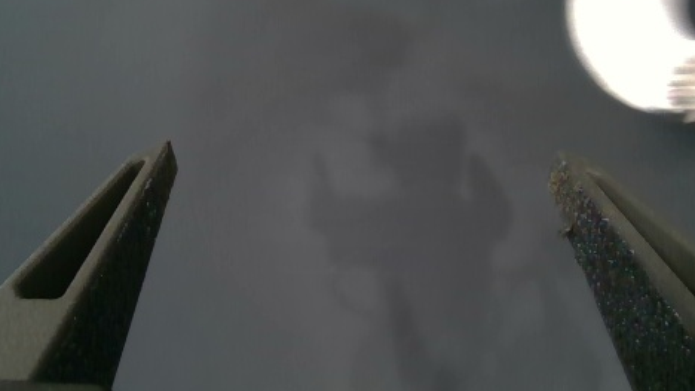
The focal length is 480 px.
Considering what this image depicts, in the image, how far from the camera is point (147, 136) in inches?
13.91

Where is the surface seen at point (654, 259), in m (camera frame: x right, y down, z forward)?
(0.056, 0.012, 0.091)

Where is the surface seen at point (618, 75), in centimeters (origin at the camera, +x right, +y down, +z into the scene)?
(17.0, -7.6, 30.7)

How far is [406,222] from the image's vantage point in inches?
13.43

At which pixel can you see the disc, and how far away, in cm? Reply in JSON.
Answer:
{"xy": [679, 14], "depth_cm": 29.8}

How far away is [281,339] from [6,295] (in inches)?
12.11

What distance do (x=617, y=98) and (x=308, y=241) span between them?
0.738 ft

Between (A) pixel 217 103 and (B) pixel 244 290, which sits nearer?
(A) pixel 217 103

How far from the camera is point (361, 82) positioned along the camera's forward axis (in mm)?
328

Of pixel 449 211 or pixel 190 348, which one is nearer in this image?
pixel 449 211

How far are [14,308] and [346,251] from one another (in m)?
0.283

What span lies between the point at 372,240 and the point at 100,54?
245 millimetres

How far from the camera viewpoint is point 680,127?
0.309 metres

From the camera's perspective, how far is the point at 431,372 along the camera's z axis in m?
0.358

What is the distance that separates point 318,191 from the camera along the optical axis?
345mm

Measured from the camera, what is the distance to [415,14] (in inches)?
12.44

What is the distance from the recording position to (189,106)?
345 millimetres

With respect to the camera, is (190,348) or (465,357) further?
(190,348)
